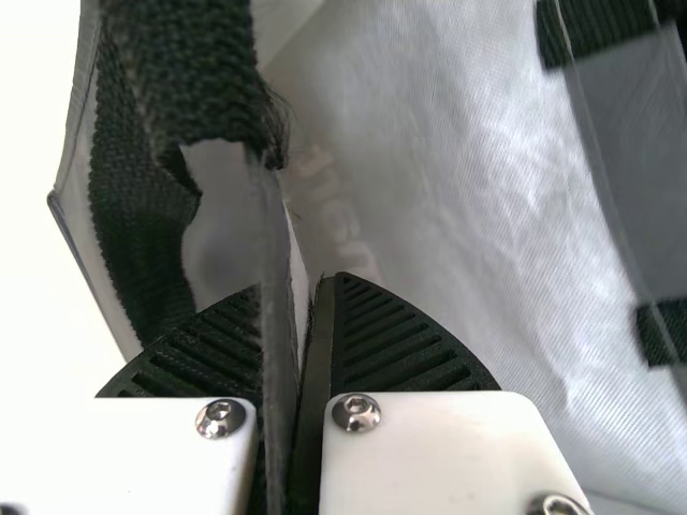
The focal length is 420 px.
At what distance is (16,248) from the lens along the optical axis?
0.353m

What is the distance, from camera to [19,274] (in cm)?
35.1

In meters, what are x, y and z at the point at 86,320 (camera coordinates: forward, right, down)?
(0.372, -0.229, 0.056)

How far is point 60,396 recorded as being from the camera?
1.148 ft

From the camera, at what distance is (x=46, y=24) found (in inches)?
15.81

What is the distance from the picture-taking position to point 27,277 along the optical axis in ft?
1.161

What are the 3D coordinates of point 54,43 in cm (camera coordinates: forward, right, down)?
(40.2, -27.9, -20.6)

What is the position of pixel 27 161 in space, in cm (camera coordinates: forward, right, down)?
(37.0, -28.1, -8.5)

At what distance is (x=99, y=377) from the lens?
0.368 metres

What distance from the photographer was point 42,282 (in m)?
0.359

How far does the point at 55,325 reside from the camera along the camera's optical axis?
1.175 ft

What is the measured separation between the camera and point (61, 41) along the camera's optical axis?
1.332 ft
